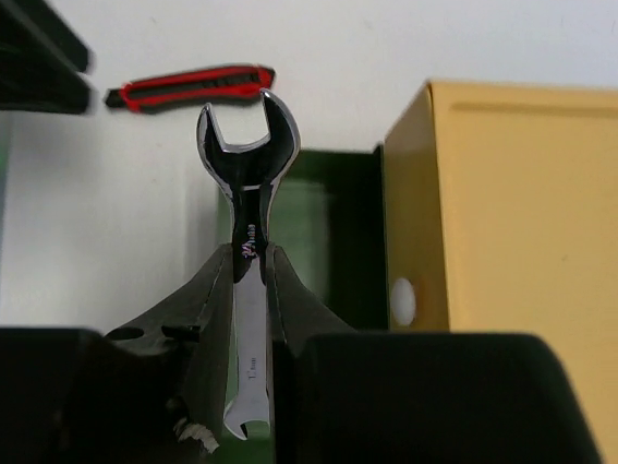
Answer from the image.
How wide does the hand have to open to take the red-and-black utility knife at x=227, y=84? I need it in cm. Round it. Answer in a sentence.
The real-world width of the red-and-black utility knife at x=227, y=84 is close to 3 centimetres.
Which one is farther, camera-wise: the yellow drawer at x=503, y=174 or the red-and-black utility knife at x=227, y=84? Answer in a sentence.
Of the yellow drawer at x=503, y=174 and the red-and-black utility knife at x=227, y=84, the one with the larger depth is the red-and-black utility knife.
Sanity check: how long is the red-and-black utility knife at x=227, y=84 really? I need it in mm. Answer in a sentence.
The overall length of the red-and-black utility knife at x=227, y=84 works out to 159 millimetres.
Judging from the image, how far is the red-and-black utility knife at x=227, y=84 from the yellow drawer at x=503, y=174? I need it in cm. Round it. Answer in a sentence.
From the red-and-black utility knife at x=227, y=84 to the yellow drawer at x=503, y=174 it is 28 centimetres.
